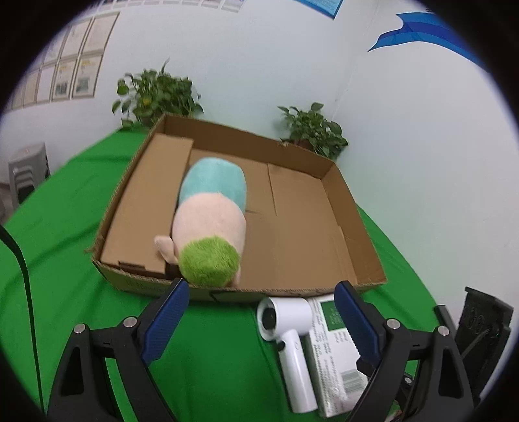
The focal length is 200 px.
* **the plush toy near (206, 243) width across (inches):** 3
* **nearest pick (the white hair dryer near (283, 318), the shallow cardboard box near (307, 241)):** white hair dryer
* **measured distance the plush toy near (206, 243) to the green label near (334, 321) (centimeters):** 20
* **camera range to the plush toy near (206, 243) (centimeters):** 19
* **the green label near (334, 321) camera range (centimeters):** 23
